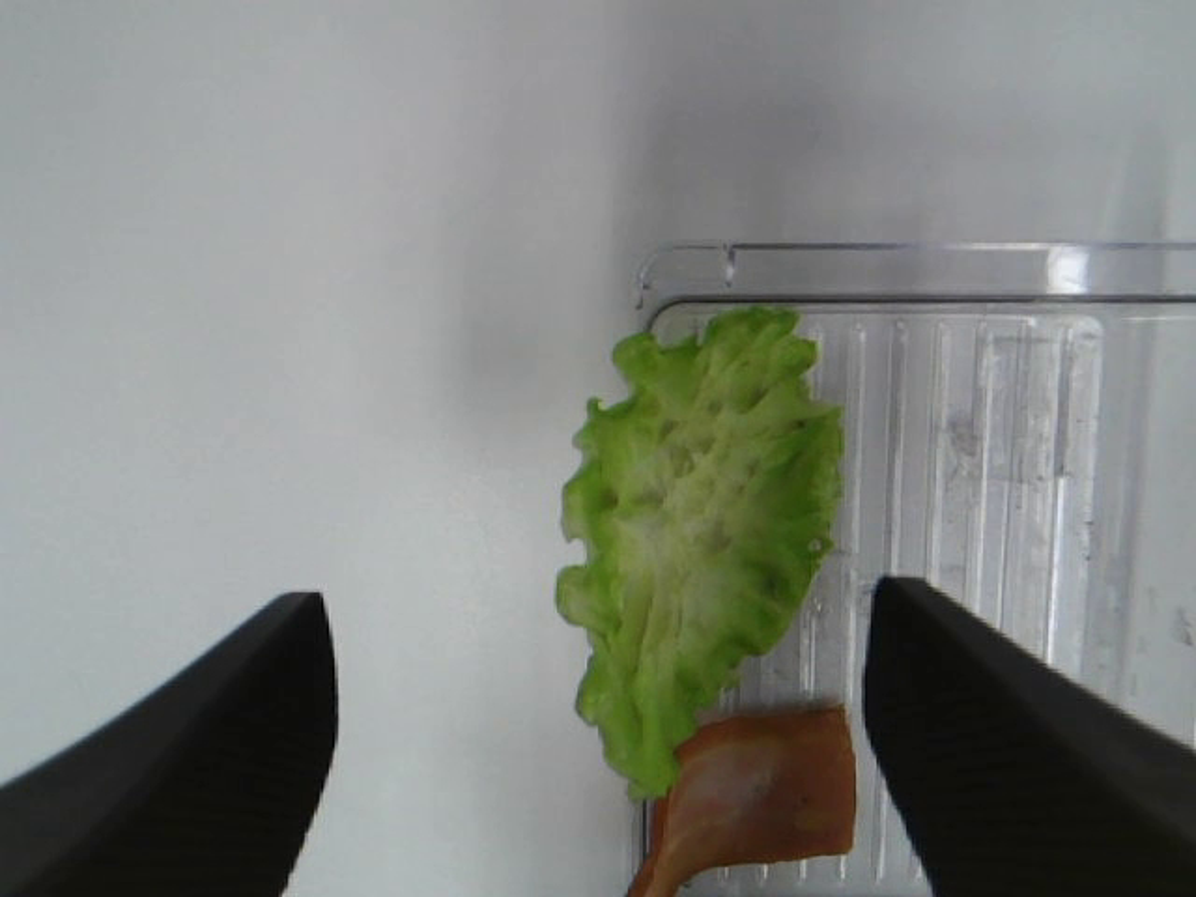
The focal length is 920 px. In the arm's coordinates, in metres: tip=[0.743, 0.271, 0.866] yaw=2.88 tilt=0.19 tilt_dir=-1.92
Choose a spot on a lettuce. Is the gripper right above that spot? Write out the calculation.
Lettuce: at (699, 499)
Where the gripper would land: (584, 529)
Offset right in the picture ≈ 0.028 m
Offset up in the picture ≈ -0.007 m (as if seen from straight overhead; perspective puts the point's pixel above the landing spot)
Picture right, in the arm's axes = (cos(yaw), sin(yaw)) = (cos(2.88), sin(2.88)) = (-0.966, 0.259)
Picture up, in the arm's axes = (-sin(yaw), cos(yaw)) = (-0.259, -0.966)
Move = offset right · picture right + offset up · picture up = 0.028 · (-0.966, 0.259) + (-0.007) · (-0.259, -0.966) = (-0.025, 0.014) m
Target = tip + move = (0.743, 0.271) + (-0.025, 0.014) = (0.718, 0.285) m
Length of the move = √((-0.025)² + 0.014²) = 0.029 m
Lined up (within 0.02 m)? 0.029 ≥ 0.02, so no
